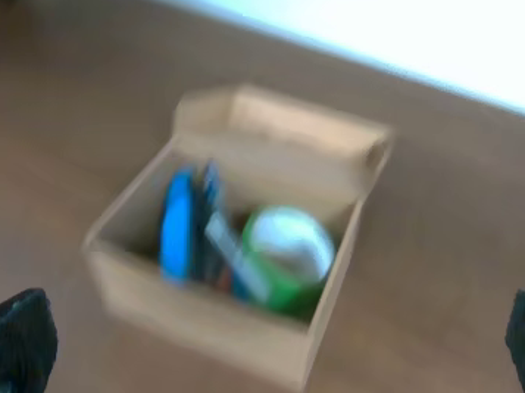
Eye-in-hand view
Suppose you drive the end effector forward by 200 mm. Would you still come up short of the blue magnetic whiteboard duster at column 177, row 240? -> yep
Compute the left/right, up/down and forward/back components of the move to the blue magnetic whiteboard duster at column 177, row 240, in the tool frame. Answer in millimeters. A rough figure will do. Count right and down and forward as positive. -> [-91, 170, 252]
